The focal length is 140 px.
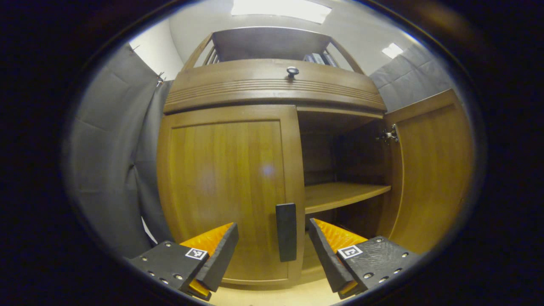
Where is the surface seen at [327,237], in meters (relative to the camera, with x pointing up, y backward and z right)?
(-0.089, -0.098, 0.053)

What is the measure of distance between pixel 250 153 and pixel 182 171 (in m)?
0.129

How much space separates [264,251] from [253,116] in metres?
0.296

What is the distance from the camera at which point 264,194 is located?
217 mm

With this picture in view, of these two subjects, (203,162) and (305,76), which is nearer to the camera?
(203,162)

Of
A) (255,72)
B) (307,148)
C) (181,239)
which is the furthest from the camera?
(307,148)

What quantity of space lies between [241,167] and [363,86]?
417 millimetres

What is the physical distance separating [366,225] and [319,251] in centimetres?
47.0

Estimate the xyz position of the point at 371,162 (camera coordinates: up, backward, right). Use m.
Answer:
(-0.034, -0.374, 0.344)

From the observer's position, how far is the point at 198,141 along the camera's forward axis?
21.3 cm

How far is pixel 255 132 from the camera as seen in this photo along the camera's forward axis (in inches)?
9.04

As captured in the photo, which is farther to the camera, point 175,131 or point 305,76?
point 305,76

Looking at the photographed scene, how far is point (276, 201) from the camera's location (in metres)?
0.218

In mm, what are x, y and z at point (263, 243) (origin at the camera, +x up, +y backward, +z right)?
(-191, -204, -15)

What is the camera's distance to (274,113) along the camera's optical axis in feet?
0.788

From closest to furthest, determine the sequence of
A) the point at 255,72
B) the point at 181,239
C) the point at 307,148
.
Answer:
the point at 181,239
the point at 255,72
the point at 307,148

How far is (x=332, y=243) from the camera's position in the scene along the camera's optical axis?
85 millimetres

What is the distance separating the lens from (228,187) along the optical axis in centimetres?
21.0

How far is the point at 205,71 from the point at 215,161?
257 mm

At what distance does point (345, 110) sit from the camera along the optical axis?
0.279m

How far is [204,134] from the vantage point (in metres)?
0.216

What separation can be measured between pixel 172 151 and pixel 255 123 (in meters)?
0.167

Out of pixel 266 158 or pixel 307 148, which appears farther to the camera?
pixel 307 148
